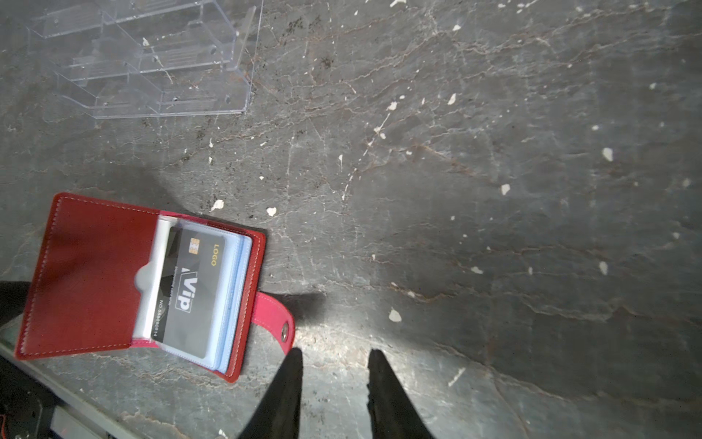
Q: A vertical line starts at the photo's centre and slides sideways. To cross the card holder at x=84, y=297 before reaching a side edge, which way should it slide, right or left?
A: left
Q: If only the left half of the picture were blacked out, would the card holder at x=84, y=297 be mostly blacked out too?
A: yes
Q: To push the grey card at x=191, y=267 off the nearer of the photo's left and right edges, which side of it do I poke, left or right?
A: right
